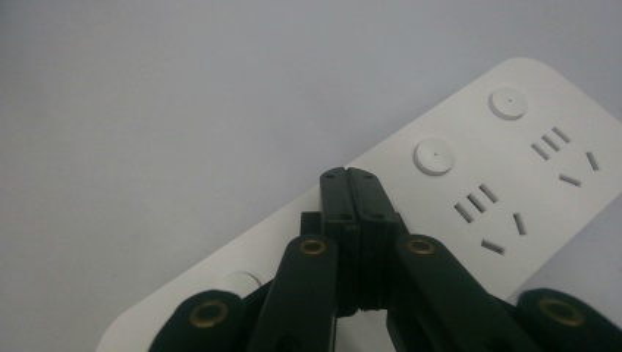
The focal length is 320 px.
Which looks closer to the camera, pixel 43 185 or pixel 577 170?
pixel 577 170

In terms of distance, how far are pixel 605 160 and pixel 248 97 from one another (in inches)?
6.23

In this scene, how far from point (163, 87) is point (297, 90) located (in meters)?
0.072

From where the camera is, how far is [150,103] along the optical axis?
168mm

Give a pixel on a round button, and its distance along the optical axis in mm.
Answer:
[433, 157], 119 mm

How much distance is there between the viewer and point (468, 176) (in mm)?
118

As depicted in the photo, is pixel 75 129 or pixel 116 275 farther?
pixel 75 129

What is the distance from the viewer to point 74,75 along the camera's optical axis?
17.4 centimetres

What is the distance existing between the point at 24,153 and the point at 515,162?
221 mm

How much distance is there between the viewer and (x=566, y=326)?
5.1cm

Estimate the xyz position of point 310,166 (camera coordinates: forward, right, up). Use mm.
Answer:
(154, 0, 4)

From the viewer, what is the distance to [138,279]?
133mm

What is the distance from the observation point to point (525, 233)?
0.110m

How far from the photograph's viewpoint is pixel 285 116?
165mm

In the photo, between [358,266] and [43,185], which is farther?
[43,185]

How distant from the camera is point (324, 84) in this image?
17.4cm

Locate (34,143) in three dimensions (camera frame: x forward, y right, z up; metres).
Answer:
(0.157, -0.137, 0.016)
